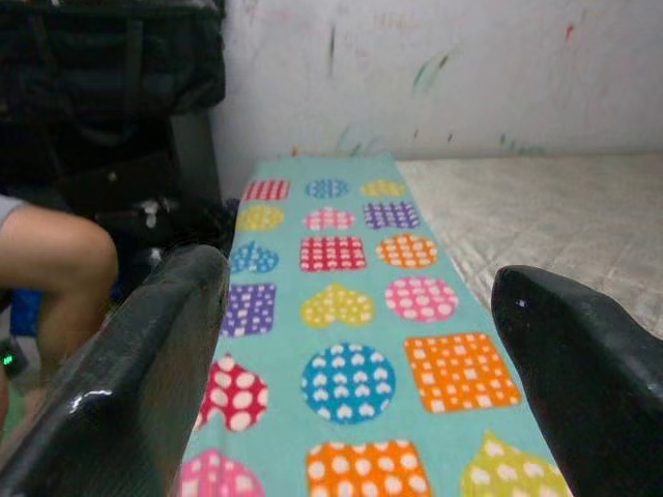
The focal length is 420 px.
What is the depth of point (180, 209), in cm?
107.1
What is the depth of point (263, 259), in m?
0.85
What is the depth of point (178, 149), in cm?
100.4
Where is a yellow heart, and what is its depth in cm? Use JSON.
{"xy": [339, 302], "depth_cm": 72.2}
